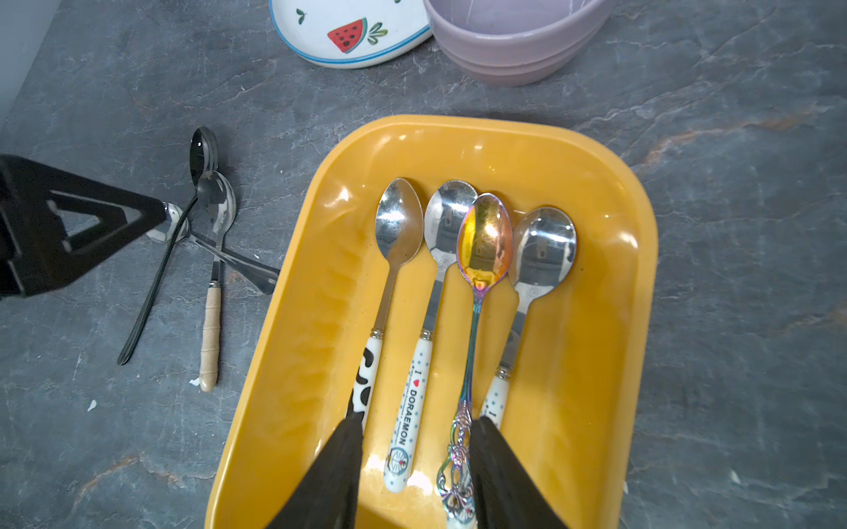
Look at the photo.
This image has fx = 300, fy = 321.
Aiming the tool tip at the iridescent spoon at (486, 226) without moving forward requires 4.2 centimetres to the right and 2.7 centimetres up.
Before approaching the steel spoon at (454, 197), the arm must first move 2.3 centimetres to the right and 3.9 centimetres up.
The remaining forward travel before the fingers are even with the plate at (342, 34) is 25.5 centimetres.
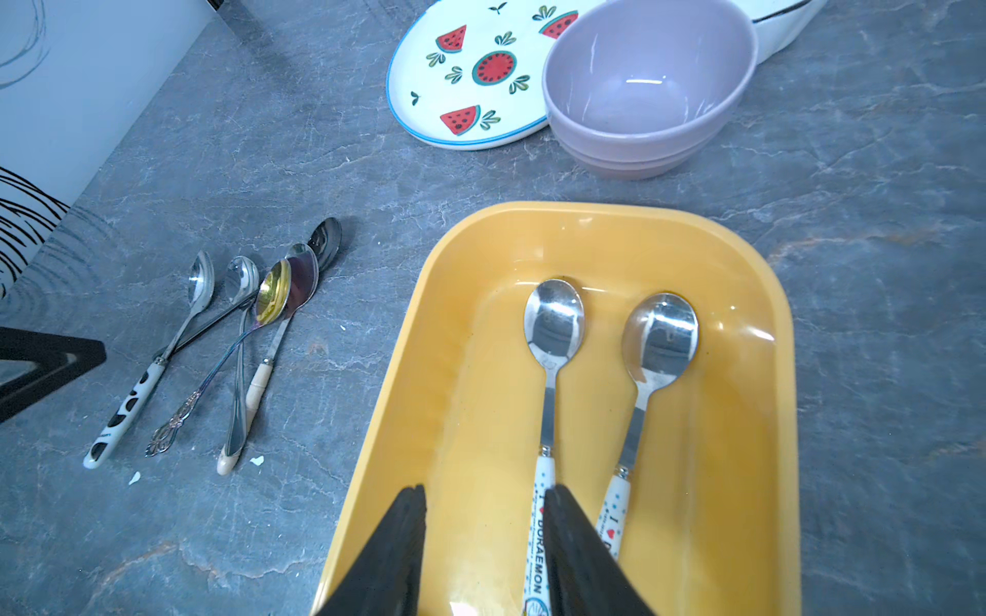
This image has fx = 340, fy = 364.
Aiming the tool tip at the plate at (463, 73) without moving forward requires 2.1 centimetres to the left and 12.7 centimetres up.
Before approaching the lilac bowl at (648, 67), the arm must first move 11.1 centimetres to the right and 12.0 centimetres up.
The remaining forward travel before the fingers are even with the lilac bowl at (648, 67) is 21.7 centimetres.
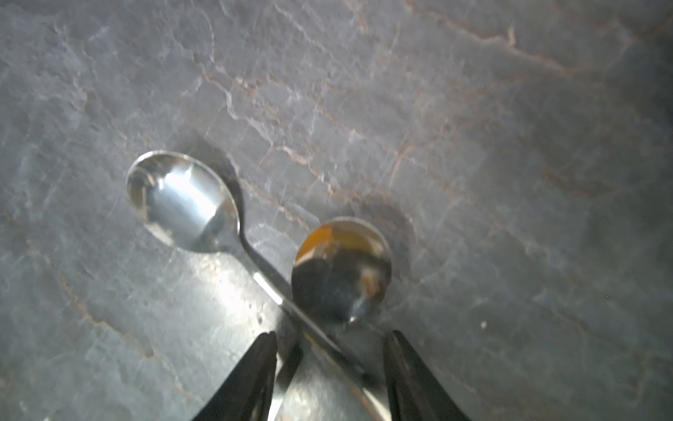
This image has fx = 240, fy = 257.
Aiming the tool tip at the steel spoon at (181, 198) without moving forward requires 5.9 centimetres to the left and 5.0 centimetres up.
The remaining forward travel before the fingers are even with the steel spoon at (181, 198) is 2.2 centimetres.
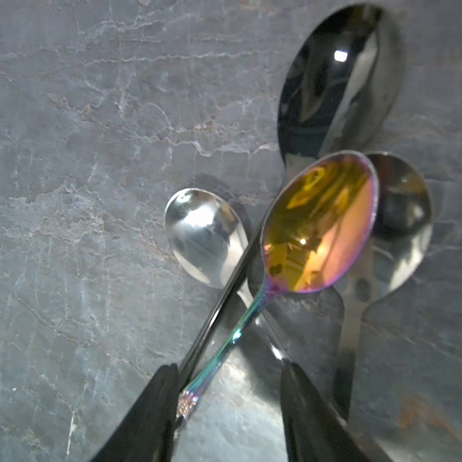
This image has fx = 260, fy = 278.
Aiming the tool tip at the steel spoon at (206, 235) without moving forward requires 1.0 centimetres to the left and 3.6 centimetres up.
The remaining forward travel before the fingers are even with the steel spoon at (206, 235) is 3.6 centimetres.
